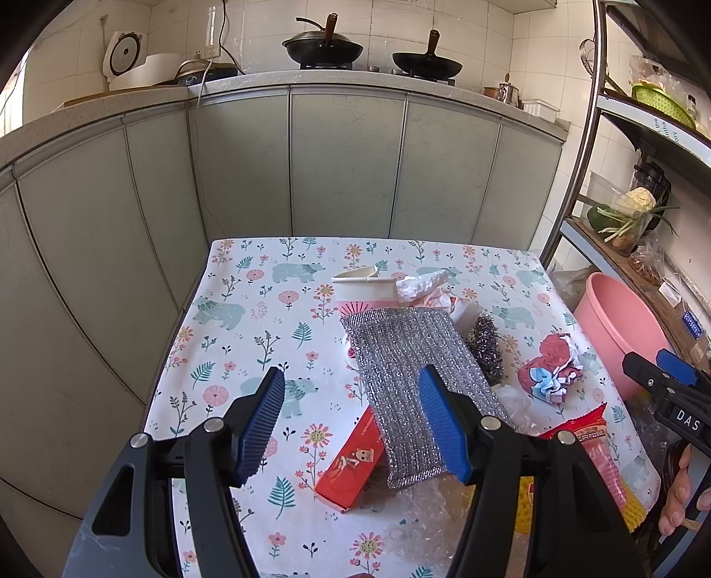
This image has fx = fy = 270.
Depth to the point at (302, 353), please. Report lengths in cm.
24.6 cm.
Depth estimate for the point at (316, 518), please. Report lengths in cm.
14.0 cm.
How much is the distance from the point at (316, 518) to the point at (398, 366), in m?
0.122 m.
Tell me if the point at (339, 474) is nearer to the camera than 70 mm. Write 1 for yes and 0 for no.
0
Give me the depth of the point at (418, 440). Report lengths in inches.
5.8 in.
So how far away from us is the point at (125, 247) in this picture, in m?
0.492 m.
